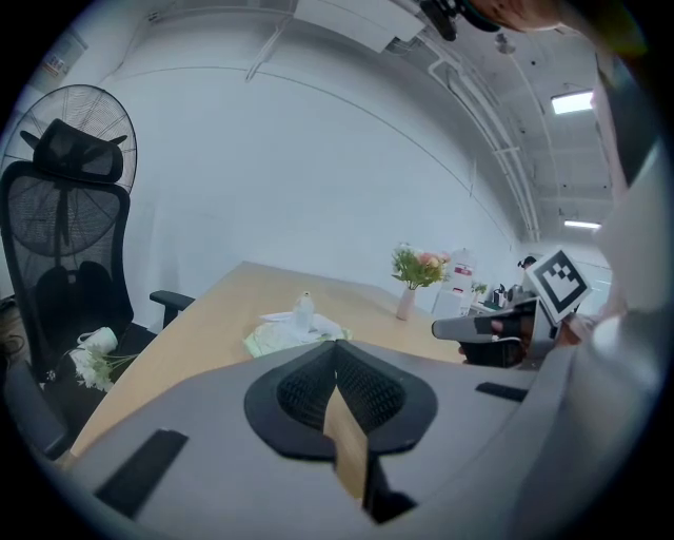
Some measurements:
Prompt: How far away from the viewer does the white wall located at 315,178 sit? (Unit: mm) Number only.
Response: 951

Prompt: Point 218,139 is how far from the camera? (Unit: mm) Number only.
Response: 691

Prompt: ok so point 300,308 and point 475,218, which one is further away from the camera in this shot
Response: point 475,218

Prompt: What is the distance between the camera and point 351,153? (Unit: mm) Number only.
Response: 1000

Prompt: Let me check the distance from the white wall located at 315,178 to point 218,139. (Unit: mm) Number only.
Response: 682

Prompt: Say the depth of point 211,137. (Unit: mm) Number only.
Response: 670

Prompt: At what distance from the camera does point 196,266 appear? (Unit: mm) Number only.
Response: 784

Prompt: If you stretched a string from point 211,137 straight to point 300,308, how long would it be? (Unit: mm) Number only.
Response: 1205

